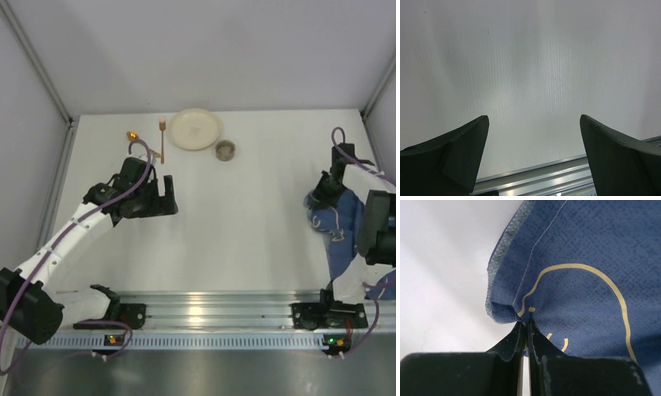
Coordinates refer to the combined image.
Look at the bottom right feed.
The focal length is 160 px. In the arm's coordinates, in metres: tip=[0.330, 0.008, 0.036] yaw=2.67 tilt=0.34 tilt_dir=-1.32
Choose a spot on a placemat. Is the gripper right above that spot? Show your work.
Placemat: pixel (580, 289)
Where the gripper would land: (530, 308)
Offset right in the image ≈ 0.043 m
Offset up in the image ≈ 0.030 m
Image right, in the arm's axes = (cos(yaw), sin(yaw)) = (cos(2.67), sin(2.67)) = (-0.891, 0.454)
Image up, in the arm's axes = (-sin(yaw), cos(yaw)) = (-0.454, -0.891)
Move = offset right × image right + offset up × image up = 0.043 × (-0.891, 0.454) + 0.030 × (-0.454, -0.891) = (-0.052, -0.007) m
Target = tip + move = (0.330, 0.008) + (-0.052, -0.007) = (0.278, 0.001) m
Length of the move = √((-0.052)² + (-0.007)²) = 0.052 m
Lined up (within 0.02 m)? 0.052 ≥ 0.02, so no
